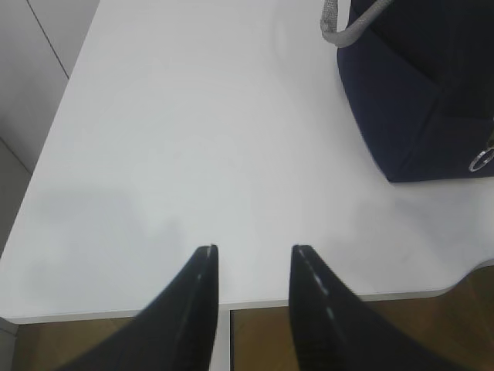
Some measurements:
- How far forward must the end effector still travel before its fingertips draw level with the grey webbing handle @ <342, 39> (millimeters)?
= 277
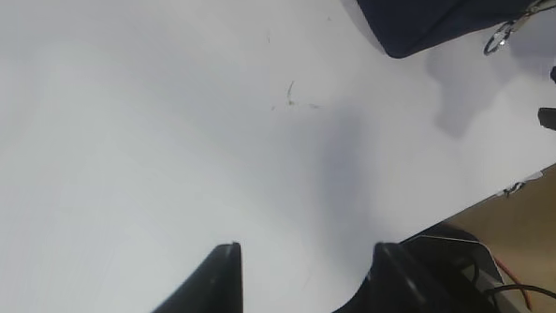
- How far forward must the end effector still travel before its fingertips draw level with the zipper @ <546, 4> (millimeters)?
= 205
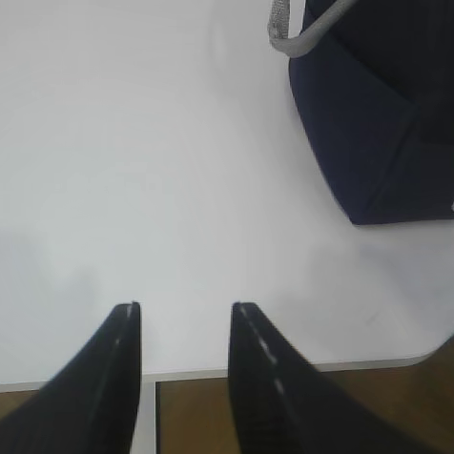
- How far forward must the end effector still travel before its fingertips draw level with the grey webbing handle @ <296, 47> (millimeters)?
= 276
